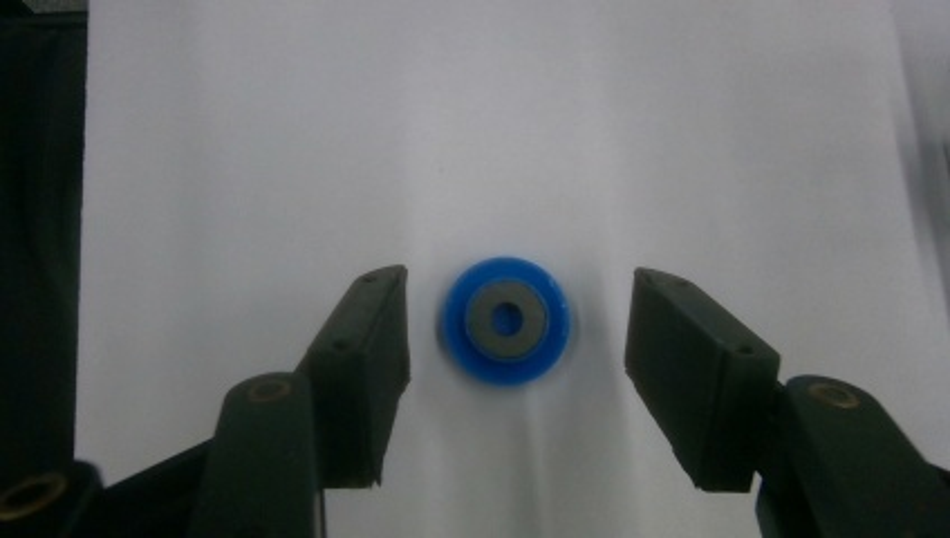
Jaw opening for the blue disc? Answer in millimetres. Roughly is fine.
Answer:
Approximately 30 mm.
